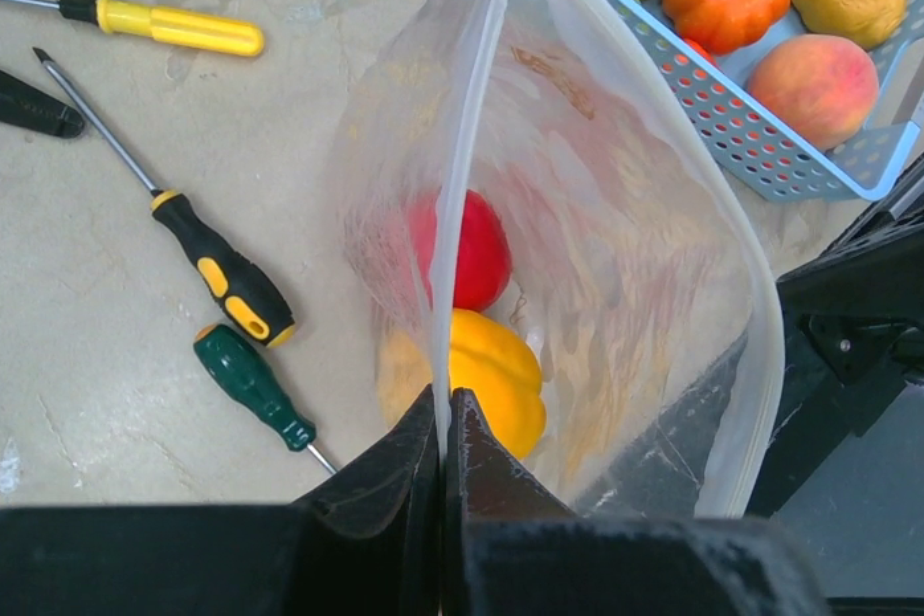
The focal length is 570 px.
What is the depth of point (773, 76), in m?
0.383
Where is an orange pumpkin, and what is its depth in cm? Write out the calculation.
Location: (723, 12)
Opposite edges: (670, 17), (781, 17)
Span in pixels = 781 - 670 = 111 px
Real span ~ 7.0 cm
Depth = focal length * real span / span in pixels = 570 * 7.0 / 111 = 35.9 cm
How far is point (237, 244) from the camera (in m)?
0.335
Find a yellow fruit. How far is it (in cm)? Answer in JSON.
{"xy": [853, 9], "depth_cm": 40.0}
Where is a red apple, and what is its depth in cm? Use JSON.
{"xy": [482, 248], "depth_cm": 20.5}
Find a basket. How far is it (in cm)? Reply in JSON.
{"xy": [793, 172], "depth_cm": 38.1}
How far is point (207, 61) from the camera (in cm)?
32.8
